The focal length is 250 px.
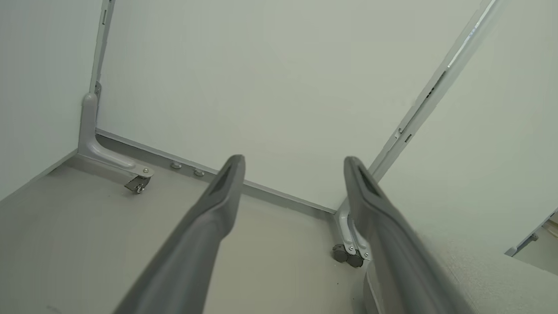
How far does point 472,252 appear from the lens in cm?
59.6

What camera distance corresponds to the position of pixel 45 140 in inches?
21.45

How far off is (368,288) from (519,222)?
100.9cm

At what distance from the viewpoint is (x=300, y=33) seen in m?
0.698

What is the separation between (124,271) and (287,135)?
585 mm

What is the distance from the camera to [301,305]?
27.01 inches

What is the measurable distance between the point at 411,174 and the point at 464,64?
430 mm

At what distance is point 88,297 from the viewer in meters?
0.496

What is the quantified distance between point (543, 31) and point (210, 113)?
3.705 ft

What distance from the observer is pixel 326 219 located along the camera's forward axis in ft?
3.557

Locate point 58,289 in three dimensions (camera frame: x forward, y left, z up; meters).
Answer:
(0.484, 0.441, -0.265)

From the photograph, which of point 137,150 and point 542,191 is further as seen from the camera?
point 542,191

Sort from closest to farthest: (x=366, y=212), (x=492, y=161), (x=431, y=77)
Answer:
(x=366, y=212)
(x=431, y=77)
(x=492, y=161)

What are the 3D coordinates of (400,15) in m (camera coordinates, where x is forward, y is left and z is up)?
(0.689, -0.356, 0.417)

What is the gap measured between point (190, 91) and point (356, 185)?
0.766 m

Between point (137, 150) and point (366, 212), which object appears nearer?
point (366, 212)

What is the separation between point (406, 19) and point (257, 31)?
0.441 meters

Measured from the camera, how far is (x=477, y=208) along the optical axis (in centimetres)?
106.2

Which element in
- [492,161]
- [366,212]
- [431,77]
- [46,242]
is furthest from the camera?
[492,161]

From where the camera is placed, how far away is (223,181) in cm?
9.6

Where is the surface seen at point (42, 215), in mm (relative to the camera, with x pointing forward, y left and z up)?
(586, 569, -142)

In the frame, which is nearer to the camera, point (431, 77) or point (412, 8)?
point (412, 8)

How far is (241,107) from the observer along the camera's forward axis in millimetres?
794
